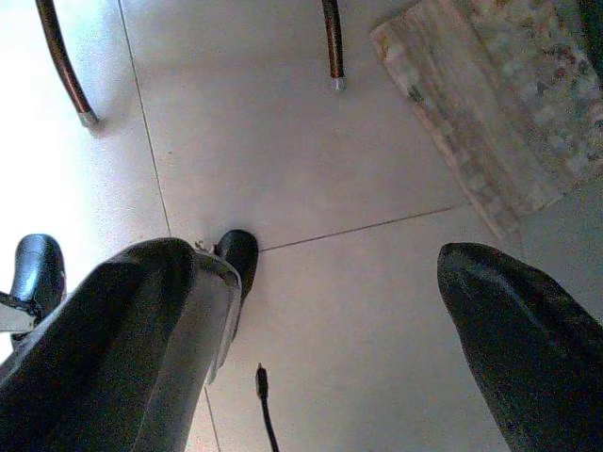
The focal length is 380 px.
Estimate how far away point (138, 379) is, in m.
0.072
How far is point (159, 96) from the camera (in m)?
0.596
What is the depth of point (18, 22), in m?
0.575
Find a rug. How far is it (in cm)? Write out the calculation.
Position in the image: (509, 104)
Edge pixels: (433, 136), (583, 39)
Span in the image = √((583 - 433)² + (136 - 39)²) = 179 px
Actual span ≈ 31.1 cm
Depth = focal length · actual span / span in the image = 380 · 31.1 / 179 = 66.0 cm
